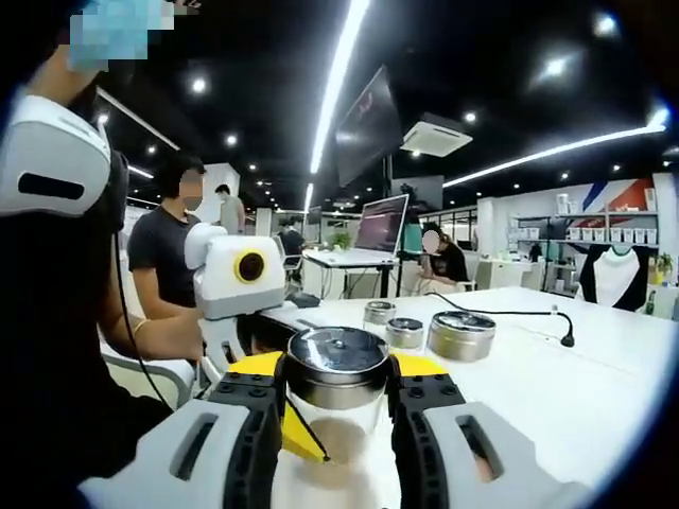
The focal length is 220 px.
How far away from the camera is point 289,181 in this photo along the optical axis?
574.1 centimetres

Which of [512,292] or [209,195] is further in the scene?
[209,195]

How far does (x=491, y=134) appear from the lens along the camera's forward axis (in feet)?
8.593

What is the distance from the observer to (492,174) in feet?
13.716

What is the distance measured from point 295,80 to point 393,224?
8.155 feet

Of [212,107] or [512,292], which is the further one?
[212,107]

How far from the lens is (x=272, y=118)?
2942 millimetres

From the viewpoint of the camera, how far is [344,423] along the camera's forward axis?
0.083 m

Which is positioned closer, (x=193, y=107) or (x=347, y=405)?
(x=347, y=405)

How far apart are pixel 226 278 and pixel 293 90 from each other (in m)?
3.074

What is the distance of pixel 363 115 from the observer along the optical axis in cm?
83.1

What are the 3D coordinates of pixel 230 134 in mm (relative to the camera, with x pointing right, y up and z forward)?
(-1923, 2181, 3291)

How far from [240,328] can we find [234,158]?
527.9 cm

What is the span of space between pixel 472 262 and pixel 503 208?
138.90 inches

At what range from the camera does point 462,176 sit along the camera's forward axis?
428.5 cm

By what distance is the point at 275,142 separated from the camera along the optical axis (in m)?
3.770

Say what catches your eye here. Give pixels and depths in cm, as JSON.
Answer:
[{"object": "tin", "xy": [462, 334], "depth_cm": 12.8}]

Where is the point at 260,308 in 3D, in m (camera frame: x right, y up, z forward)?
(-0.065, -0.045, 0.179)
